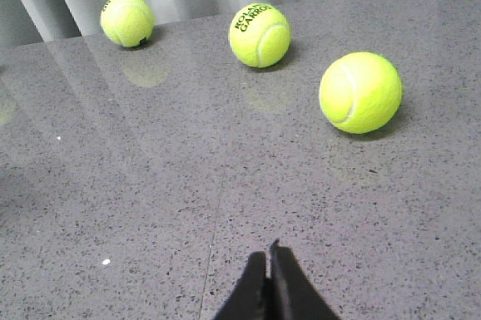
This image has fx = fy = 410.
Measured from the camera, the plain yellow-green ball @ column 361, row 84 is 31.8 centimeters away.
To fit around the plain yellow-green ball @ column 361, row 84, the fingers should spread 6.5 centimeters.
